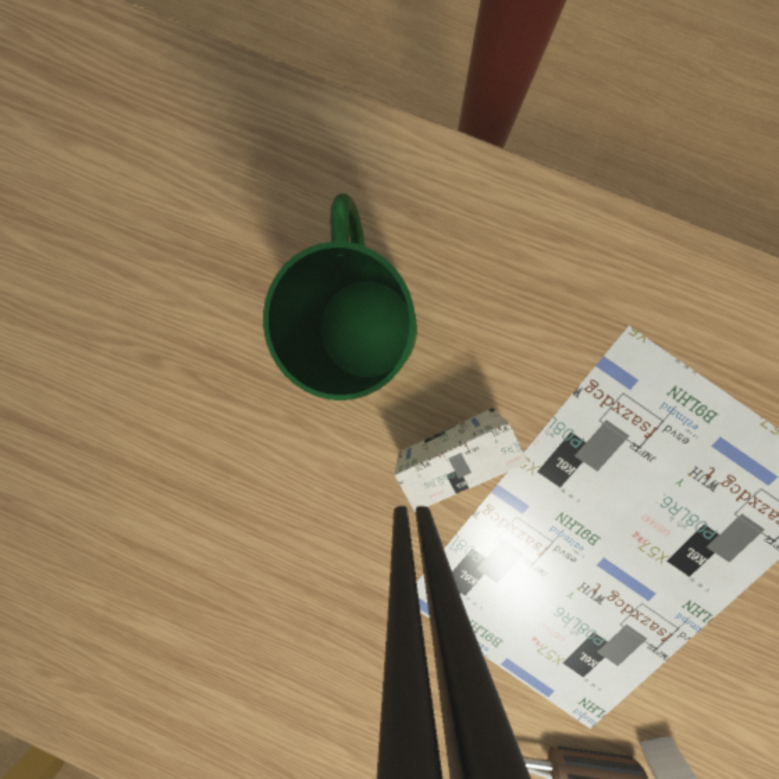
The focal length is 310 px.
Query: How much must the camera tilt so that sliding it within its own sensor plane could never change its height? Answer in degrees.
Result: Around 10 degrees
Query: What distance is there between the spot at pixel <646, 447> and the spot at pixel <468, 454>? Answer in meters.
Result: Around 0.151 meters
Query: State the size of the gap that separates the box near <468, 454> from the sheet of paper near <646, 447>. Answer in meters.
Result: Around 0.015 meters
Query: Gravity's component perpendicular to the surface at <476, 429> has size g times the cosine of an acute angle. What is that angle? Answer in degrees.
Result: Around 89 degrees
